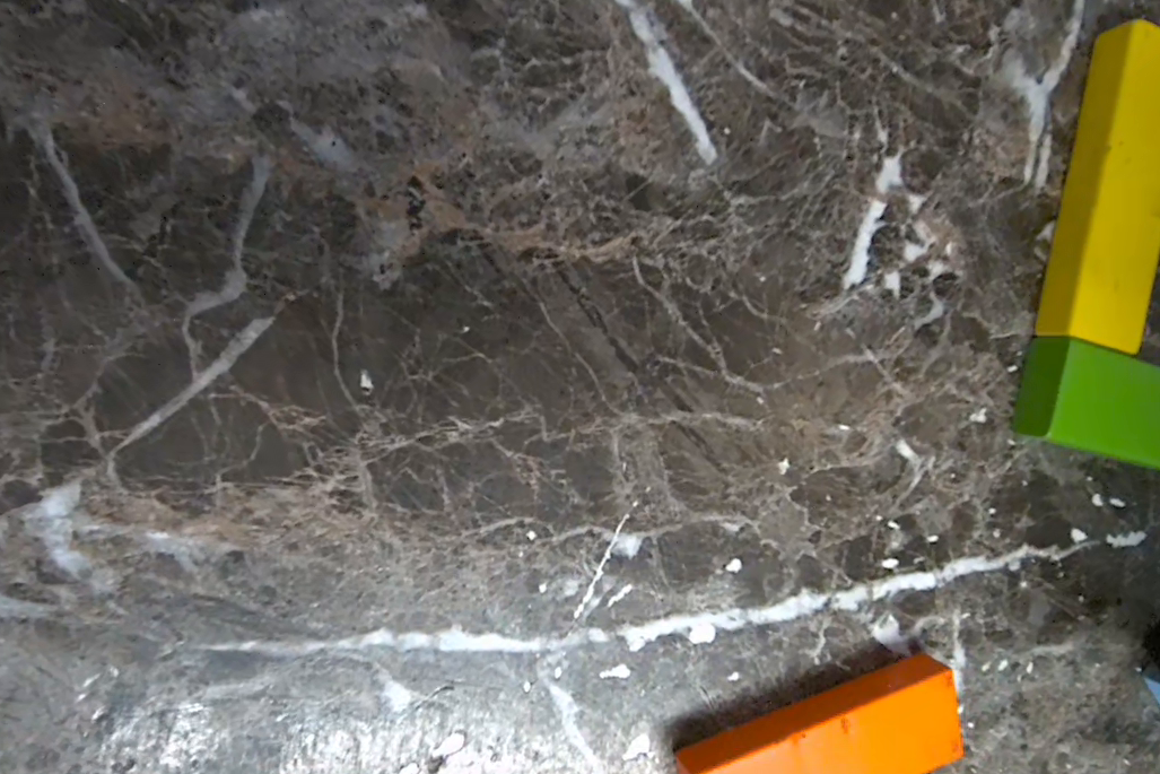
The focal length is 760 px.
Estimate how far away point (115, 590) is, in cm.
17.7
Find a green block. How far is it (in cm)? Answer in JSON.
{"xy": [1109, 405], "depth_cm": 23.8}
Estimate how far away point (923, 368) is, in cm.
23.5
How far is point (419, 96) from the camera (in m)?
0.185
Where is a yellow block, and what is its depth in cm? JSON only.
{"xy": [1118, 187], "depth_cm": 23.1}
